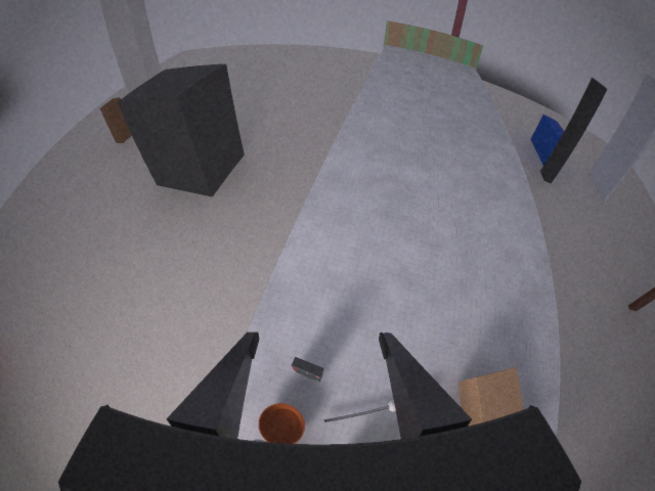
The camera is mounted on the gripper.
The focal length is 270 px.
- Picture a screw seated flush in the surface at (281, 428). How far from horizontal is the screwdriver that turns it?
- Roughly 90 degrees
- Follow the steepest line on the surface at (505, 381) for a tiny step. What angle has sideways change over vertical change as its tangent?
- Roughly 90 degrees
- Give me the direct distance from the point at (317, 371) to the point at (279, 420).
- Roughly 4 inches
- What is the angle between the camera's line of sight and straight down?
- Roughly 34 degrees
